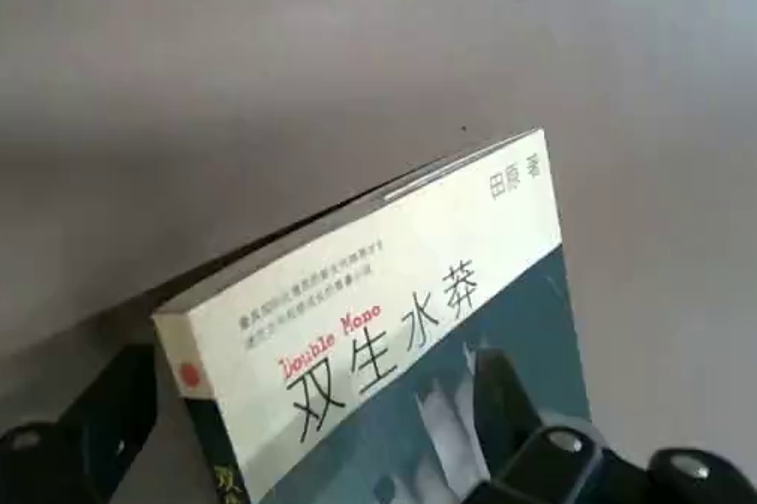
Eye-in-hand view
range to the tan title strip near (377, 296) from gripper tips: 2.6 centimetres
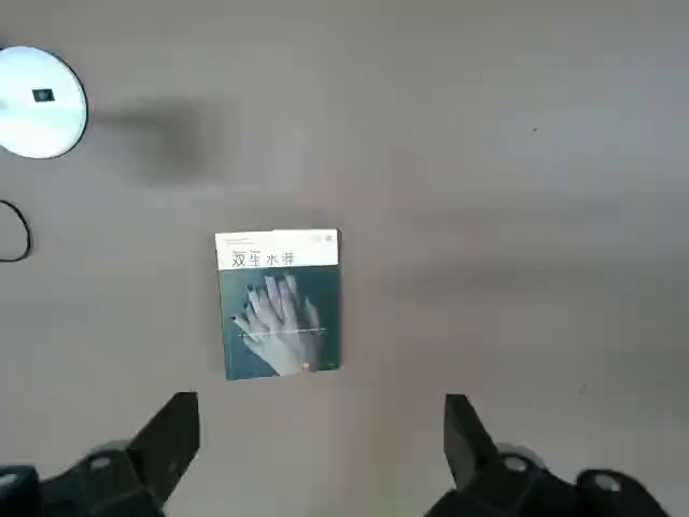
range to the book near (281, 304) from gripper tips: 44.0 centimetres
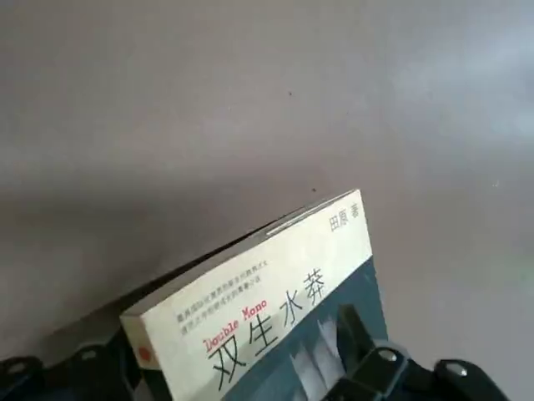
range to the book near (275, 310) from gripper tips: 1.2 centimetres
